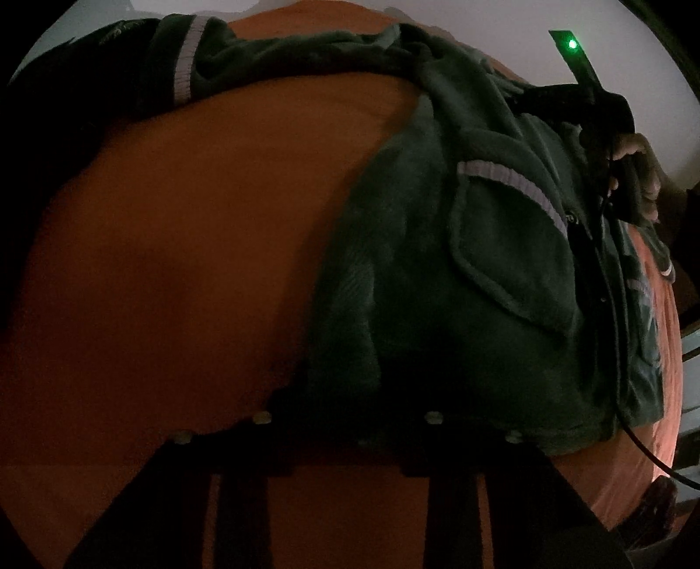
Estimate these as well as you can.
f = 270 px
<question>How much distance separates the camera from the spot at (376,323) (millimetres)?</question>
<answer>123 millimetres</answer>
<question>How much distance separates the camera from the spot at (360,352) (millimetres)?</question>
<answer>110 millimetres</answer>
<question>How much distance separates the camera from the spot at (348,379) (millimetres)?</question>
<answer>109 millimetres</answer>
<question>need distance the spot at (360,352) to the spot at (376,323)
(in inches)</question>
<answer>0.7 inches</answer>
